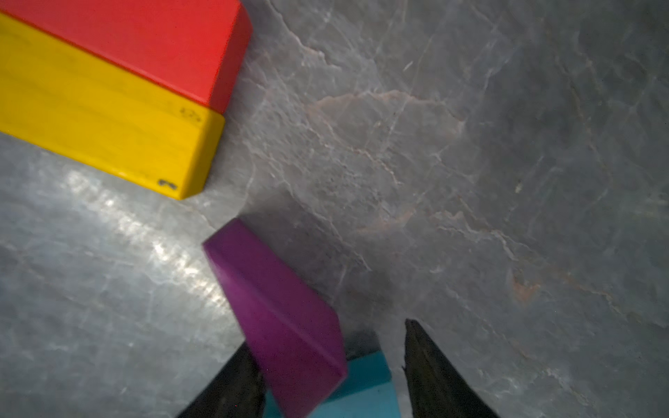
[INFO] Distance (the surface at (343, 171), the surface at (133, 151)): 67 mm
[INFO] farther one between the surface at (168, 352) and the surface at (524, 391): the surface at (524, 391)
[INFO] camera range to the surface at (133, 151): 69 mm
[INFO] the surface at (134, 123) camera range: 68 mm
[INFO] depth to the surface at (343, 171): 92 mm
